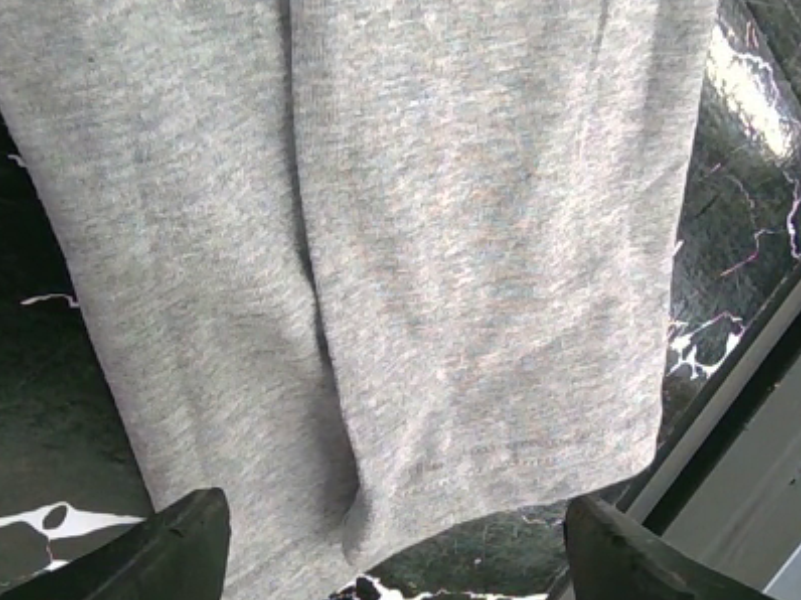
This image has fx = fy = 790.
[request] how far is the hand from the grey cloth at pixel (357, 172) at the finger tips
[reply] 8.1 centimetres.
